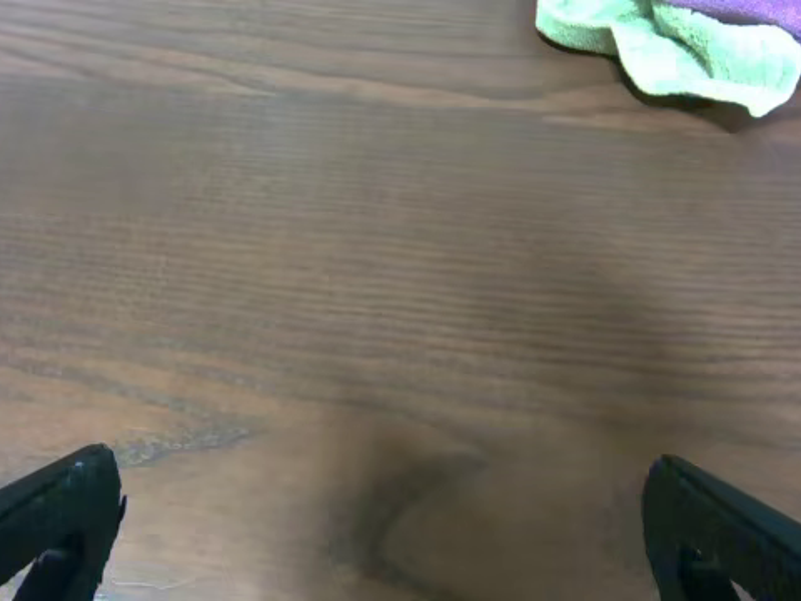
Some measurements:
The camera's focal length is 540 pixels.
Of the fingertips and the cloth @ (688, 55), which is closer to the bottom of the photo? the fingertips
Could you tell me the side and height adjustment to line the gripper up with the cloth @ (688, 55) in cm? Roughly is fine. 15 to the right, 7 up
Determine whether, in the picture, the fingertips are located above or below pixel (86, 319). below
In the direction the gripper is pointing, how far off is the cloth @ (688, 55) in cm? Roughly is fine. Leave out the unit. 22
